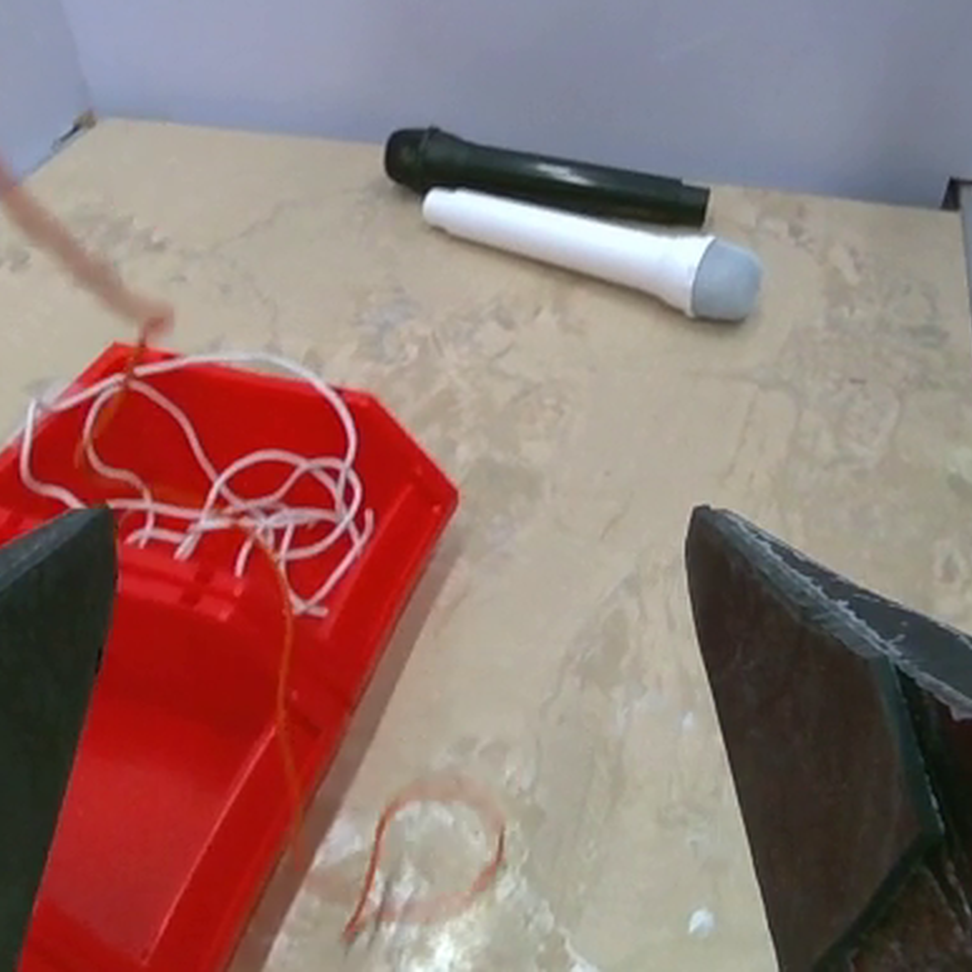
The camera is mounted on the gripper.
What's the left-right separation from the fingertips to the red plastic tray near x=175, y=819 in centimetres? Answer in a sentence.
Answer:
I'd say 9.7 cm left.
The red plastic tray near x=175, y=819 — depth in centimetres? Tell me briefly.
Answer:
Around 37.1 cm.
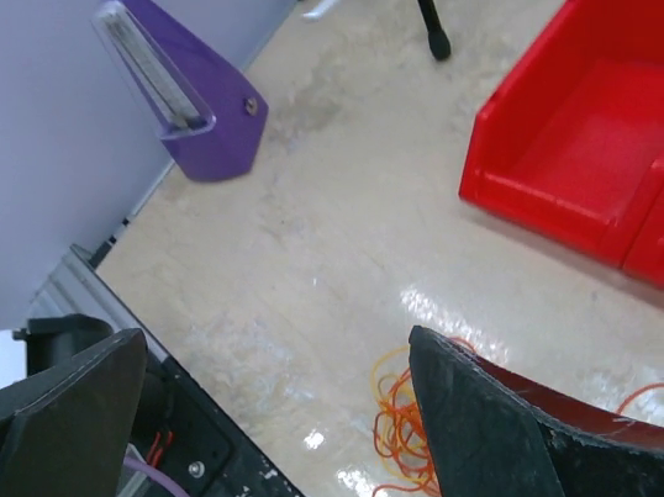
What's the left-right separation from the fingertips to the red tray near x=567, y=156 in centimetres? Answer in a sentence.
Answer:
I'd say 22.3 cm right.
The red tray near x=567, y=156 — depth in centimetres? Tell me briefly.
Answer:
Around 37.1 cm.
